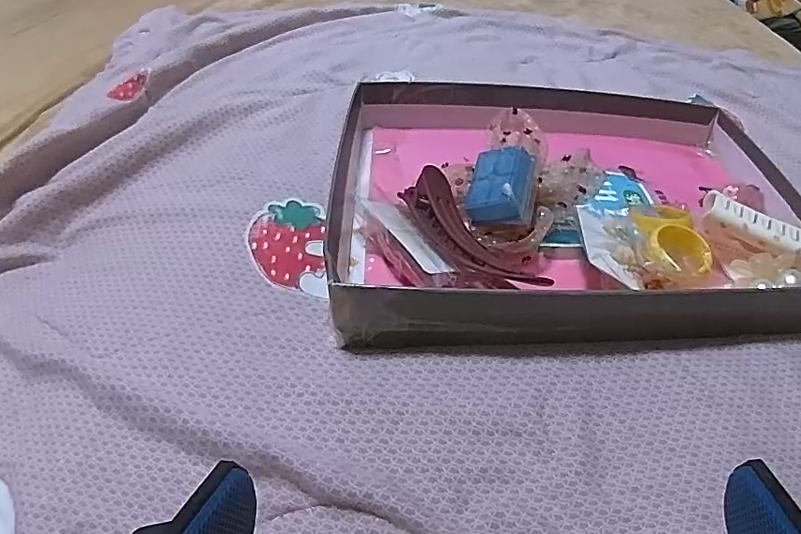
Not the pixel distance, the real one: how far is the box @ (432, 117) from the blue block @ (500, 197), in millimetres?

157 mm.

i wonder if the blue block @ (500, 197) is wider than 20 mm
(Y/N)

Y.

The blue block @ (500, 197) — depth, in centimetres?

30.2 cm.

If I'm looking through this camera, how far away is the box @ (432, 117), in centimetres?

42.3 cm.

